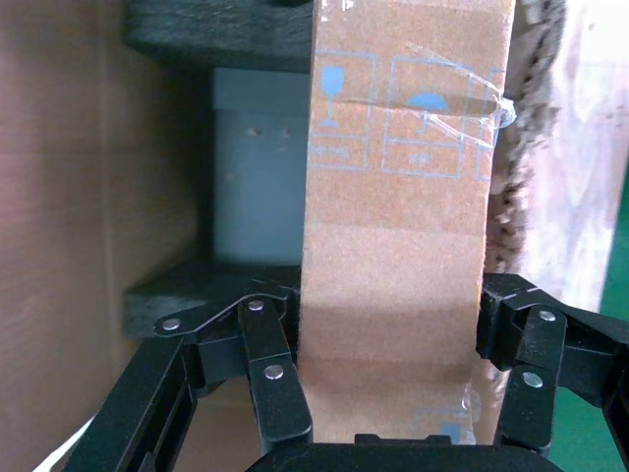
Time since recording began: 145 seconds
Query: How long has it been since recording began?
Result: 145 seconds
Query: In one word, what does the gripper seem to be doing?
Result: Grasping
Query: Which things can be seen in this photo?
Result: Gripper fingers, cardboard, dark foam, a grey-blue surface
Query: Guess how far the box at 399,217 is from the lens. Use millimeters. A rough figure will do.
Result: 113mm.
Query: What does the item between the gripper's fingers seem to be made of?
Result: It seems to be made of brown cardboard.
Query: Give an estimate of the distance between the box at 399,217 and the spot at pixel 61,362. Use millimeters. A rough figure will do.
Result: 319mm.
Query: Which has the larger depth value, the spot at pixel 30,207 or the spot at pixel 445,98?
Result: The spot at pixel 30,207.
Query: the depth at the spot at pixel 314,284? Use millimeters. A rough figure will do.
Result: 117mm.
